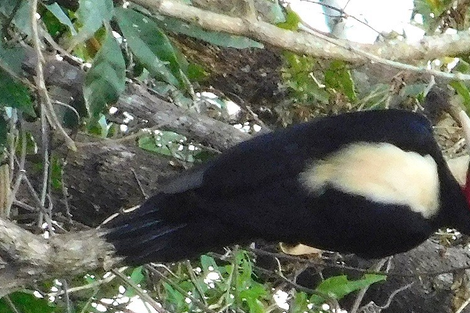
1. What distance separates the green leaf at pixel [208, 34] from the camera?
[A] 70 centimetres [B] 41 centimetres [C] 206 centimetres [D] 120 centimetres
[A] 70 centimetres
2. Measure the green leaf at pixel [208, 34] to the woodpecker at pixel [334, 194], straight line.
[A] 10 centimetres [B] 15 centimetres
[B] 15 centimetres
